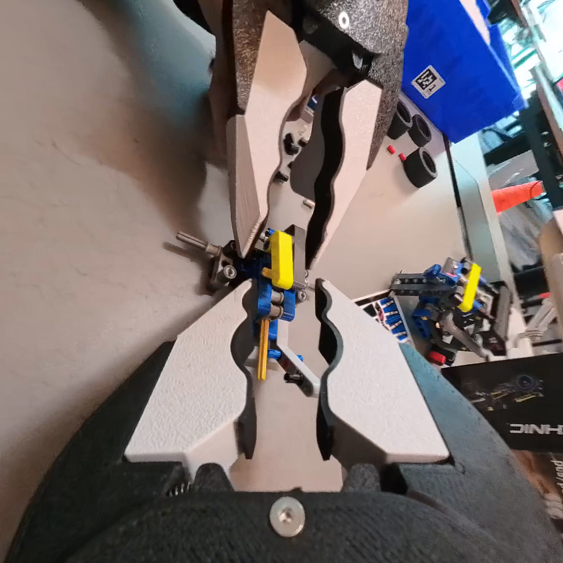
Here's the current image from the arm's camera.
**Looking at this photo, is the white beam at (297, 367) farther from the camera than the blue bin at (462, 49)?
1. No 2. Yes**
1

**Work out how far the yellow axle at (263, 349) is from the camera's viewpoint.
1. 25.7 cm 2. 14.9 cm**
2

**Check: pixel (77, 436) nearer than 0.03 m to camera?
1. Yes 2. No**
2

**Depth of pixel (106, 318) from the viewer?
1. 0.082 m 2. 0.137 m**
2

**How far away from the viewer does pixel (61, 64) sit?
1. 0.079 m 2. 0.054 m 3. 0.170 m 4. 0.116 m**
3

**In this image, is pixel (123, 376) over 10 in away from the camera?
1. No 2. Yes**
1

